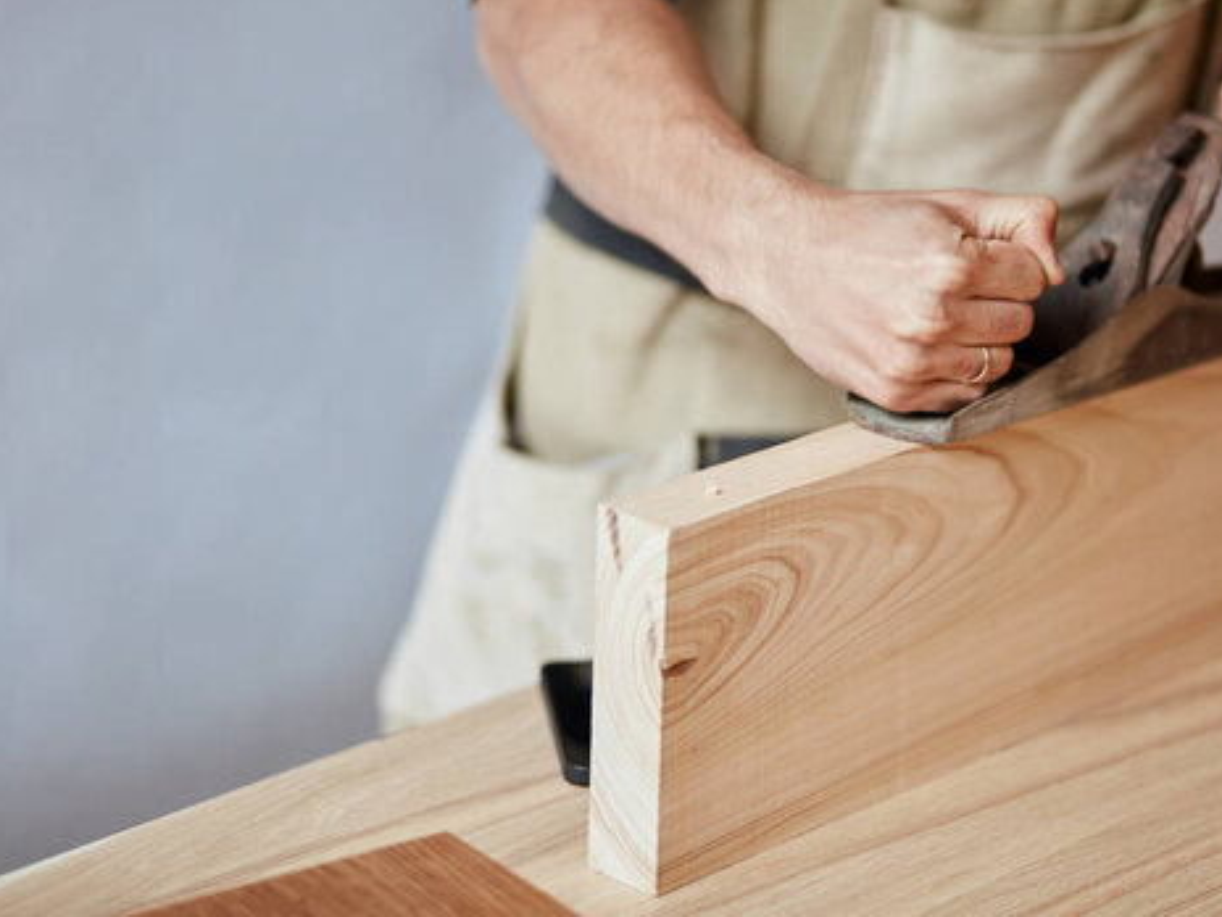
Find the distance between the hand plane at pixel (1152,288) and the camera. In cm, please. 100.5 centimetres.
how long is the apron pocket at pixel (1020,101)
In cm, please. 16.9 centimetres.
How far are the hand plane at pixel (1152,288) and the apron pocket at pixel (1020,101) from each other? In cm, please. 27.9 centimetres.
